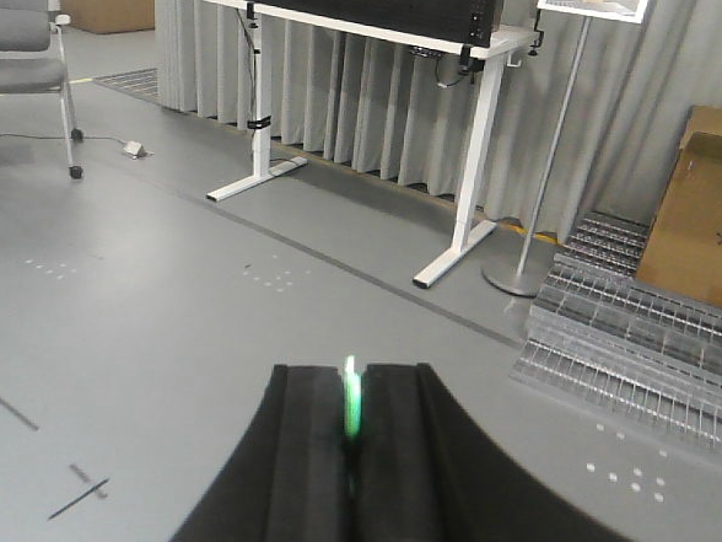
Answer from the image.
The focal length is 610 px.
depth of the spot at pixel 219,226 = 238.5 cm
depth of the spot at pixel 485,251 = 242.8 cm
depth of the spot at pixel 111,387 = 158.3 cm
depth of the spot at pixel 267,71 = 255.8 cm
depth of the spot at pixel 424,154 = 275.2 cm
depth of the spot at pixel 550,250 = 245.9 cm
